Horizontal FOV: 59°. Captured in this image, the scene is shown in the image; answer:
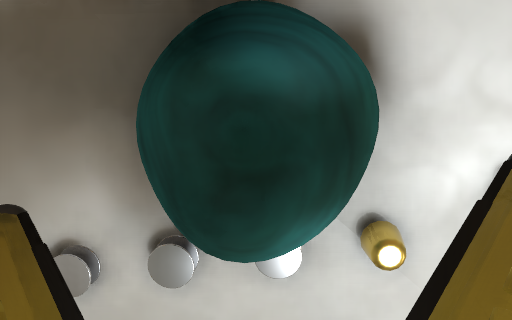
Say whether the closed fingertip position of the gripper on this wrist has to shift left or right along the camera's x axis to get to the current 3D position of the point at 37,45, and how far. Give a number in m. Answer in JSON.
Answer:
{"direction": "left", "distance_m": 0.095}

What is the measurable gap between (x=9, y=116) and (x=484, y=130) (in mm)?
204

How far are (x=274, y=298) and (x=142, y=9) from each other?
0.139m

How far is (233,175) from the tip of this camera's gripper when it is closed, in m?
0.022

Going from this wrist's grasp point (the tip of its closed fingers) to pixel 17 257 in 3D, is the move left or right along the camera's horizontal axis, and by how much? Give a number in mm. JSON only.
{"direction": "left", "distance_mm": 51}

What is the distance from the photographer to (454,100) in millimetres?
187

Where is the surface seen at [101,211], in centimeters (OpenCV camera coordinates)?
(-7.0, 2.3, 20.7)

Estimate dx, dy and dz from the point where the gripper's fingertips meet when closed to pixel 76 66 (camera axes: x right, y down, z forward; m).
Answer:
(-0.078, -0.057, 0.078)

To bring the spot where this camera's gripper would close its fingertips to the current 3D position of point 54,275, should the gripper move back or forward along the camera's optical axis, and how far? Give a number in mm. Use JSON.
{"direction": "back", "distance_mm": 27}

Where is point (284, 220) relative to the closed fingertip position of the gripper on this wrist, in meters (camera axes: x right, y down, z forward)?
(0.007, 0.000, 0.015)

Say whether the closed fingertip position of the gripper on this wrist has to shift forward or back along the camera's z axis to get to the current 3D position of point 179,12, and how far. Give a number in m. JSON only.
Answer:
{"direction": "forward", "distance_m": 0.071}

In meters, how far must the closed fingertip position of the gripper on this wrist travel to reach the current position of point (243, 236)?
0.019

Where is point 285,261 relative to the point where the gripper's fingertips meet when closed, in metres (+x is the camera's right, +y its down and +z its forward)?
(0.011, 0.026, 0.076)

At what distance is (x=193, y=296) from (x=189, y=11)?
0.127m

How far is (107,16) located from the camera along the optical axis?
0.190 meters

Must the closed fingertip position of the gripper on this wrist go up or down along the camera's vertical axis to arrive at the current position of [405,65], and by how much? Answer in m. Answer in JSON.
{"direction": "up", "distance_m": 0.056}

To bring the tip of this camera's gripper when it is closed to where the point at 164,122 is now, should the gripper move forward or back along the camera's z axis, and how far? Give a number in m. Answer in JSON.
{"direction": "forward", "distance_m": 0.019}

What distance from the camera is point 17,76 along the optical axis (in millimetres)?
198

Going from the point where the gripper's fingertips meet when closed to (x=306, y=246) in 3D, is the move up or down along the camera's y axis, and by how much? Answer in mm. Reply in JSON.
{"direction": "down", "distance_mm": 22}

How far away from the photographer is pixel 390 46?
18.5 centimetres
